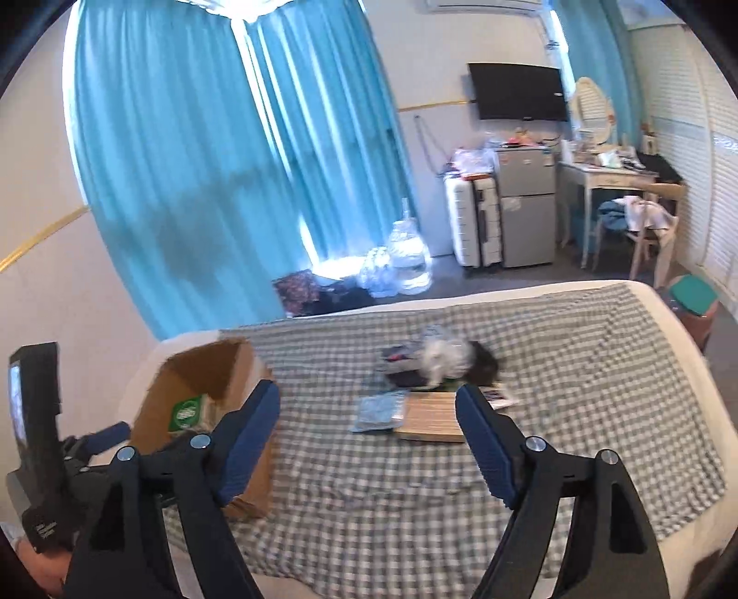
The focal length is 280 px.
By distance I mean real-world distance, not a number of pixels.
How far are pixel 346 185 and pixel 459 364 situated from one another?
1850 mm

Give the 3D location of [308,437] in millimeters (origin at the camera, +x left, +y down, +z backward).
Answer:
(98, 210, -429)

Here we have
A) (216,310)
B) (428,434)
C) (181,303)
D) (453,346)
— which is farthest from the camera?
(216,310)

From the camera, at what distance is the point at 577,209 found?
149.0cm

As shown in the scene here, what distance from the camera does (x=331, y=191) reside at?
6.515 ft

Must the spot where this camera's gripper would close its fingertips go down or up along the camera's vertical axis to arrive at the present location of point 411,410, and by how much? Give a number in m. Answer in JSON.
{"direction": "down", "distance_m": 0.109}

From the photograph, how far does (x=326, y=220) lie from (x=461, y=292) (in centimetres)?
116.1

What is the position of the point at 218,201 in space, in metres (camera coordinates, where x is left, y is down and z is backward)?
(0.721, -0.524, -1.173)

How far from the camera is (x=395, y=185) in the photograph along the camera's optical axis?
1.894 meters

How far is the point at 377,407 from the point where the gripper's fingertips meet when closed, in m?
0.320

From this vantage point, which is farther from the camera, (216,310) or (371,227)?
(371,227)

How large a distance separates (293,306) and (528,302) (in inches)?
57.13

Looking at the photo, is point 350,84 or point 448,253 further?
point 448,253

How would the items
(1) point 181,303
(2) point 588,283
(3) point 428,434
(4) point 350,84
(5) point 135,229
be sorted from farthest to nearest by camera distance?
(4) point 350,84
(1) point 181,303
(5) point 135,229
(2) point 588,283
(3) point 428,434

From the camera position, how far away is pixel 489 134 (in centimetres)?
151.1

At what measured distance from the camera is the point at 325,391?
0.499 metres

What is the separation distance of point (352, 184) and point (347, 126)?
439 millimetres

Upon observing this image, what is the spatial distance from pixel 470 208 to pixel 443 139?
0.565m

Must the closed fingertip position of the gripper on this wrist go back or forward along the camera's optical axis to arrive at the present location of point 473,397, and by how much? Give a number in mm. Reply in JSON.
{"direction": "back", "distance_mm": 23}

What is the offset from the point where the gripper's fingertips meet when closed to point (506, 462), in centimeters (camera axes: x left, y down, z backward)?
(-4.2, 1.1, 5.8)

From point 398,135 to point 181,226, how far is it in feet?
4.765

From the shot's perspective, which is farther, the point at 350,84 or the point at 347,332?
the point at 350,84

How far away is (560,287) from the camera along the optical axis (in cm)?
53.1

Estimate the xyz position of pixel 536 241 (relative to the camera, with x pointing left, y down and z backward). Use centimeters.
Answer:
(-106.3, -43.2, -154.4)

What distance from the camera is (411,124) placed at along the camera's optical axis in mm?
1586

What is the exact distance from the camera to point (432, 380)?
1.270 ft

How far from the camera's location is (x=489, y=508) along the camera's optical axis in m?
0.266
